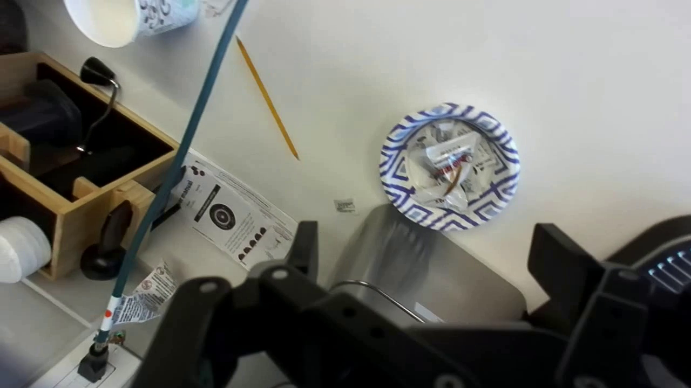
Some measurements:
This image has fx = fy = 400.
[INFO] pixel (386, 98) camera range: 46 cm.
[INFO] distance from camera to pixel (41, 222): 43 cm.
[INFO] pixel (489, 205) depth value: 44 cm.
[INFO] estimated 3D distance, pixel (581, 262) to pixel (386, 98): 36 cm.
